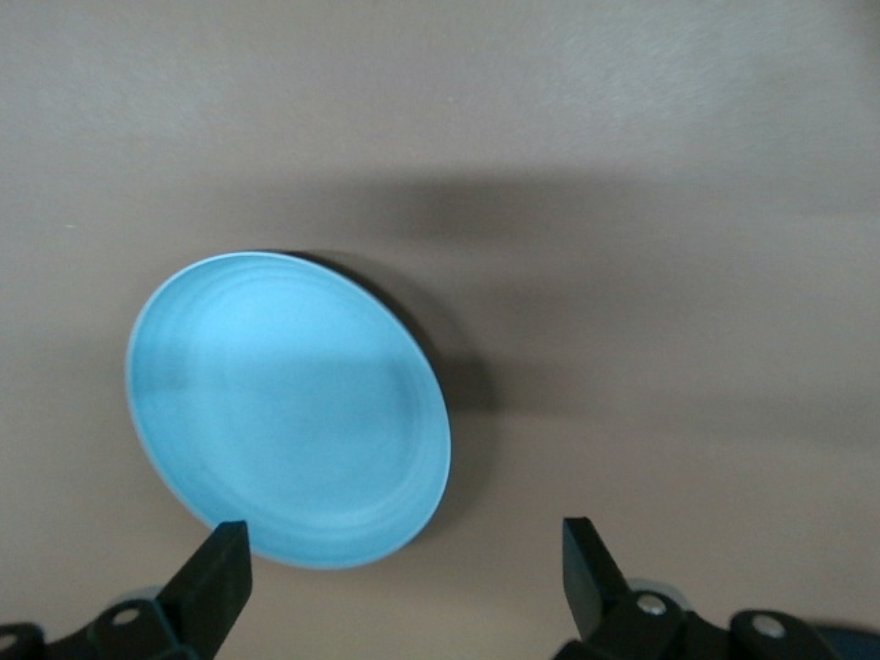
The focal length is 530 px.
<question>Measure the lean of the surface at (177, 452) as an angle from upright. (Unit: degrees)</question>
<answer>60</answer>
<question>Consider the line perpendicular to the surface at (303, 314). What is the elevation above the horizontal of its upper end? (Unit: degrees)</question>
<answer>88</answer>
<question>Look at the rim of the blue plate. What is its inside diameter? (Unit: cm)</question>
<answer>19</answer>
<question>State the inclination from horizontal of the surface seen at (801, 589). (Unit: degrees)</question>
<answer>0</answer>
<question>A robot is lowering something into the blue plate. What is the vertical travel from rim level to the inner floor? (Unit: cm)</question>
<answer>2</answer>
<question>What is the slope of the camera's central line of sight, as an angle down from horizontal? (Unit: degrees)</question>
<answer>67</answer>
